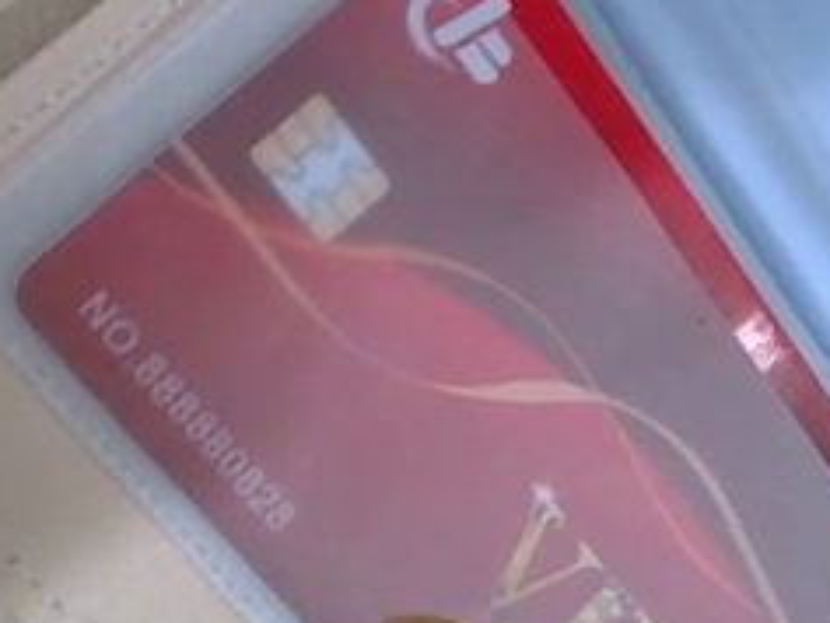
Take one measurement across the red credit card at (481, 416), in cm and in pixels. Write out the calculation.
Physical size ≈ 5.6 cm
Opposite edges: (276, 589), (710, 224)
Size in pixels = √((710 − 276)² + (589 − 224)²) = 567 px
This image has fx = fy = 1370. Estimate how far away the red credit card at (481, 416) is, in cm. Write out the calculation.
Distance = focal length × physical size / size in pixels = 1370 × 5.6 / 567 = 13.5 cm
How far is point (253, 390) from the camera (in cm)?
12.5
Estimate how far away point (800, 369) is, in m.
0.14
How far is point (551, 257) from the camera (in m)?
0.13
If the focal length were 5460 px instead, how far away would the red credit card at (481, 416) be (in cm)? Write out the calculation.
Distance = focal length × physical size / size in pixels = 5460 × 5.6 / 567 = 53.9 cm
